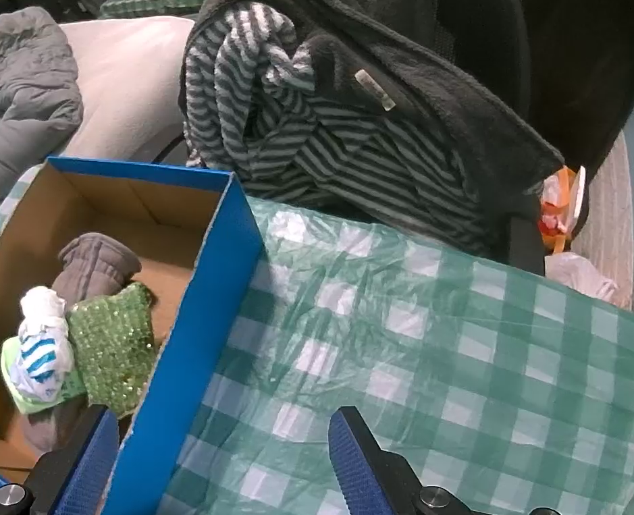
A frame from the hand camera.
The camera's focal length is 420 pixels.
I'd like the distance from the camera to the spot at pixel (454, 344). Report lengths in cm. It's roughly 35.2 cm from the lens.
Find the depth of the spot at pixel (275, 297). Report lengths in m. Depth: 0.384 m.
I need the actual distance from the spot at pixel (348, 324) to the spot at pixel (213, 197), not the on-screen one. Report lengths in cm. 16.1 cm
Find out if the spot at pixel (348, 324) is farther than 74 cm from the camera no
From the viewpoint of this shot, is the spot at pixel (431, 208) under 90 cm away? yes
